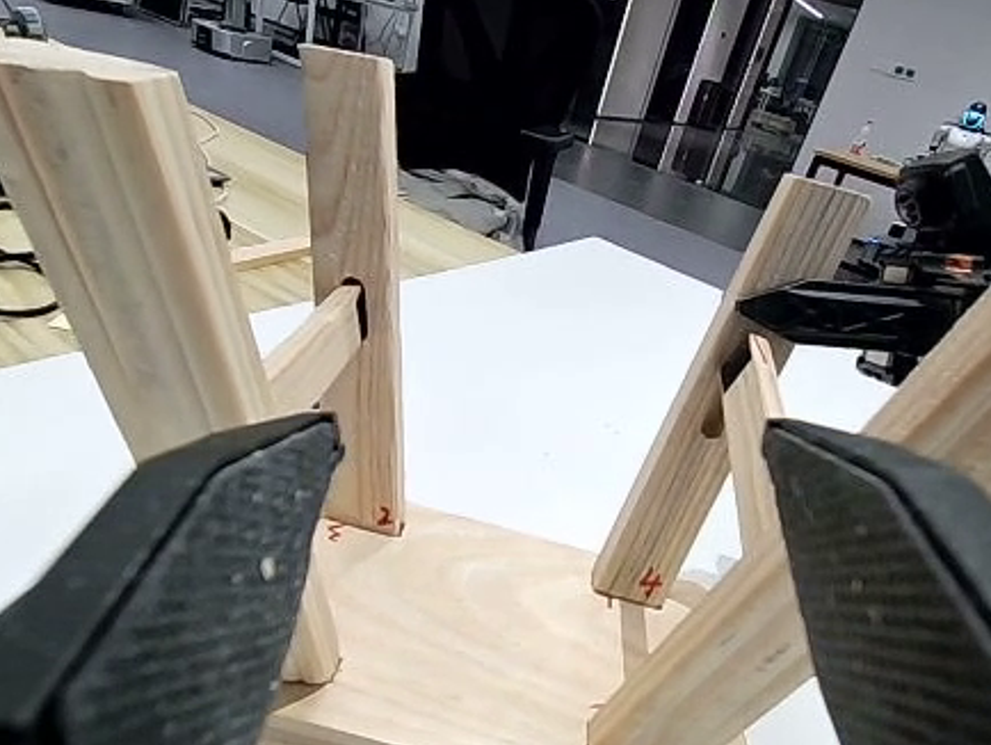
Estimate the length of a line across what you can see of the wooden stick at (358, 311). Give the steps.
Real size ~ 17.9 cm
Opposite edges: (347, 54), (369, 528)
Size in pixels = sqrt((369 - 347)**2 + (528 - 54)**2) = 475 px
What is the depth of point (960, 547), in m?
0.06
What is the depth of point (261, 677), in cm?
7.6
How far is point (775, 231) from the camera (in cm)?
27.1
